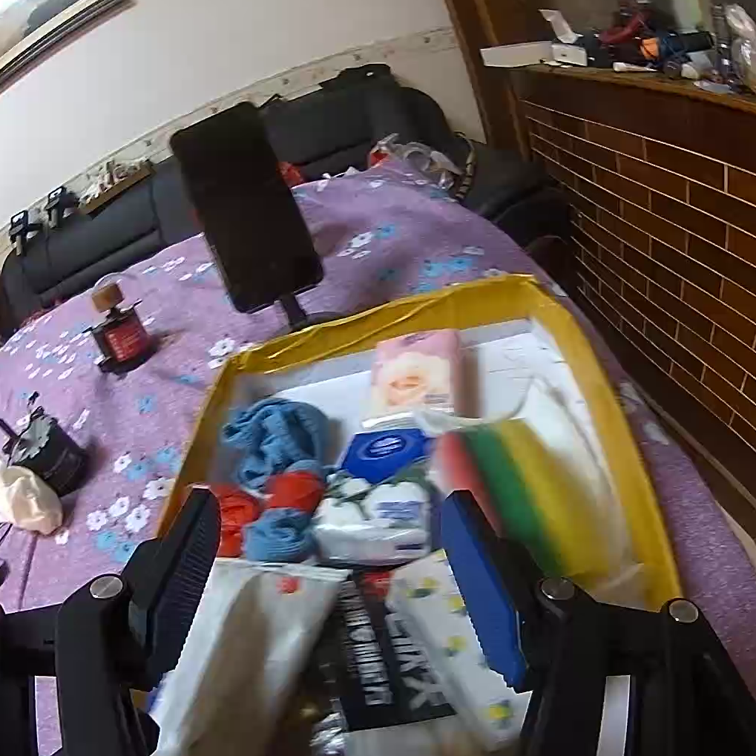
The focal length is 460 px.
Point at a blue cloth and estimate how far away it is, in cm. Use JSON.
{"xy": [280, 432], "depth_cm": 25.8}
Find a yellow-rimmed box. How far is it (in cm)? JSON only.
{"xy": [498, 315], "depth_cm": 28.5}
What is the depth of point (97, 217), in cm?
148.6
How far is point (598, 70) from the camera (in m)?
0.663
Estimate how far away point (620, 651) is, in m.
0.057
